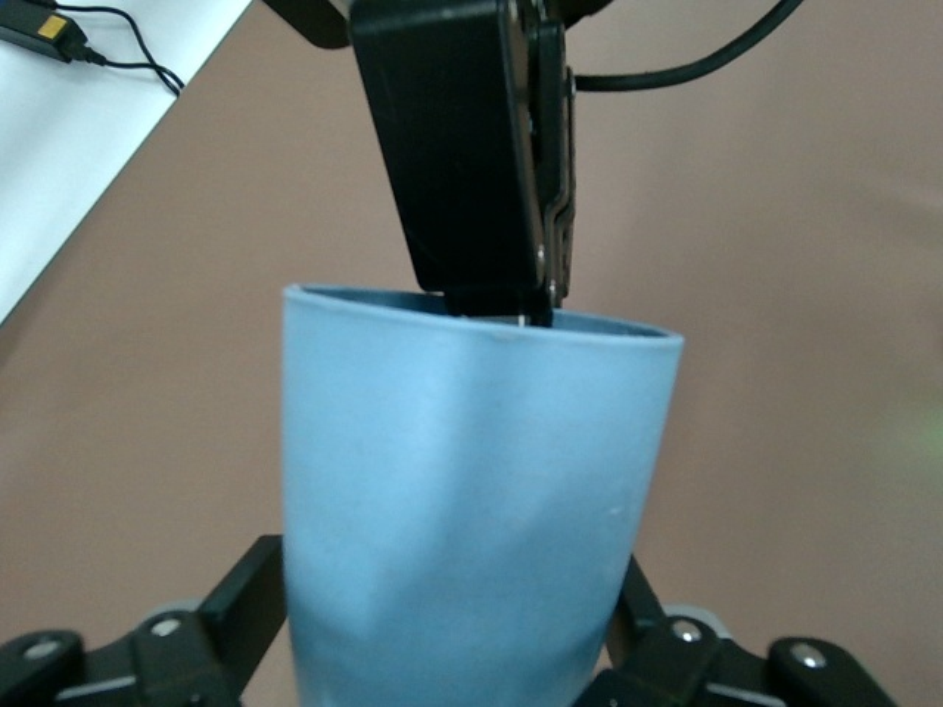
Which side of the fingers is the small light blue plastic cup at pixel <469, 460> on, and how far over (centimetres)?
0.9 right
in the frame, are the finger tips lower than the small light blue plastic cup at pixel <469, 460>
yes
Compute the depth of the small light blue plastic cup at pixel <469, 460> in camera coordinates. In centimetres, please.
9.3
